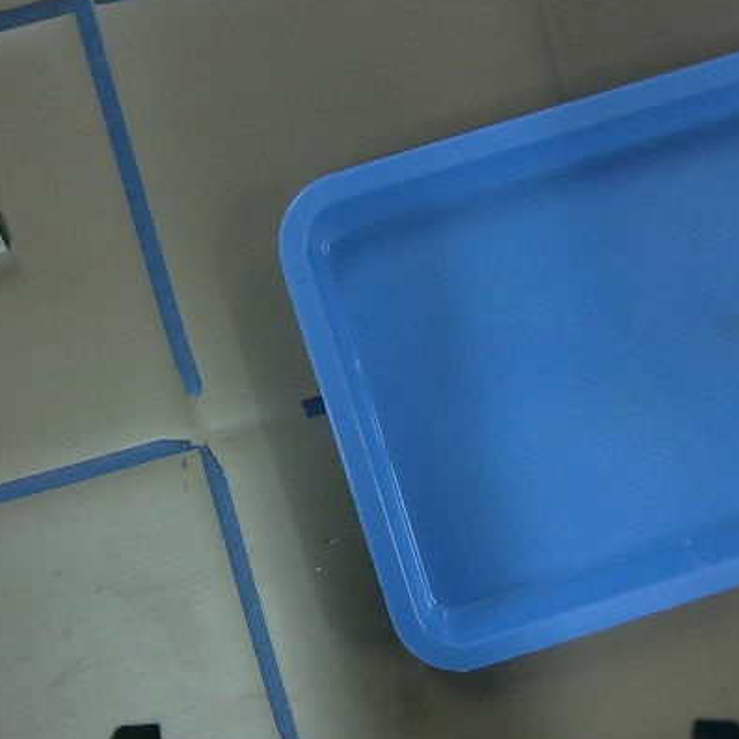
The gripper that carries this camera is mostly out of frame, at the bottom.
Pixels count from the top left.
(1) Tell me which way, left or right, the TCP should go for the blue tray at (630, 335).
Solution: right
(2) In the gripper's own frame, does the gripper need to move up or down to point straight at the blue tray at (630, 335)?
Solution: up
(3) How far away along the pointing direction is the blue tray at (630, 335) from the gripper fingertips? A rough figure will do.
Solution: 32 centimetres
